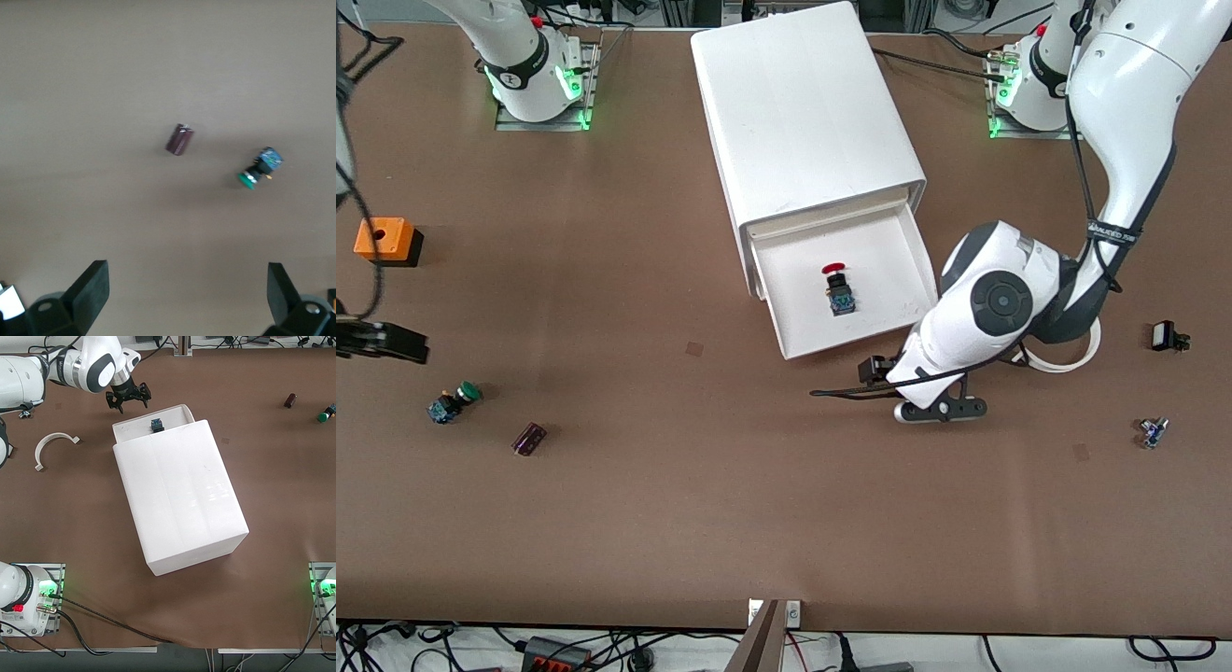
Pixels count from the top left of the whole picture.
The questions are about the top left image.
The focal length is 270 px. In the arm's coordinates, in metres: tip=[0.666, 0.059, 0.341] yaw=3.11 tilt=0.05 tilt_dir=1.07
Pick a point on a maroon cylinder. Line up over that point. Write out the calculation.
Maroon cylinder: at (180, 138)
Going straight down, the gripper lands at: (204, 171)
Error right in the image ~ -0.041 m
Error up in the image ~ 0.063 m
Image right, in the arm's axes = (cos(yaw), sin(yaw)) = (cos(3.11), sin(3.11)) = (-1.000, 0.032)
Image up, in the arm's axes = (-sin(yaw), cos(yaw)) = (-0.032, -1.000)
Move = error right * image right + error up * image up = -0.041 * (-1.000, 0.032) + 0.063 * (-0.032, -1.000) = (0.039, -0.064) m
New position = tip + move = (0.666, 0.059) + (0.039, -0.064) = (0.705, -0.005) m
Length of the move = sqrt(0.039**2 + (-0.064)**2) = 0.075 m
Lined up already (within 0.02 m)? 0.075 >= 0.02, so no
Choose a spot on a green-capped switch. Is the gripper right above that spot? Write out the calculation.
Green-capped switch: at (259, 169)
Going straight down, the gripper lands at: (204, 171)
Error right in the image ~ 0.097 m
Error up in the image ~ 0.007 m
Image right, in the arm's axes = (cos(yaw), sin(yaw)) = (cos(3.11), sin(3.11)) = (-1.000, 0.032)
Image up, in the arm's axes = (-sin(yaw), cos(yaw)) = (-0.032, -1.000)
Move = error right * image right + error up * image up = 0.097 * (-1.000, 0.032) + 0.007 * (-0.032, -1.000) = (-0.097, -0.004) m
New position = tip + move = (0.666, 0.059) + (-0.097, -0.004) = (0.569, 0.055) m
Length of the move = sqrt((-0.097)**2 + (-0.004)**2) = 0.097 m
Lined up (within 0.02 m)? 0.097 >= 0.02, so no
